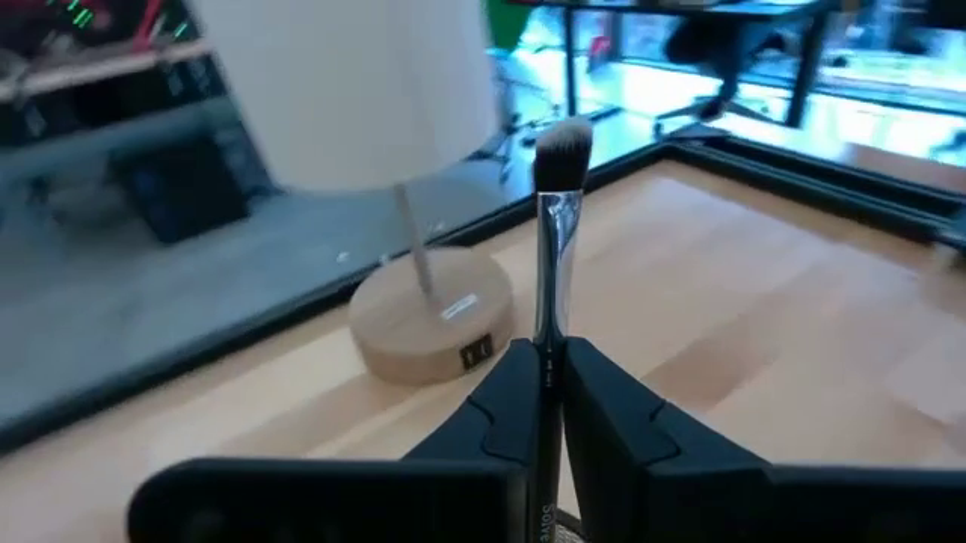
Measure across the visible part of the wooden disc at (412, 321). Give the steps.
Real span ≈ 13.0 cm
Endpoints: (354, 337), (512, 295)
Apparent span = √((512 - 354)² + (337 - 295)²) = 163 px
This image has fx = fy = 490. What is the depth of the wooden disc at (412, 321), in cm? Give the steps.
Depth = focal length × real span / apparent span = 490 × 13.0 / 163 = 39.1 cm
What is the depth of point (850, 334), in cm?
37.0
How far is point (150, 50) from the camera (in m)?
2.56
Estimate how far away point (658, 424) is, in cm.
6.5
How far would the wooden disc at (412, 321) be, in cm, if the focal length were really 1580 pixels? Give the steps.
Depth = focal length × real span / apparent span = 1580 × 13.0 / 163 = 126.0 cm
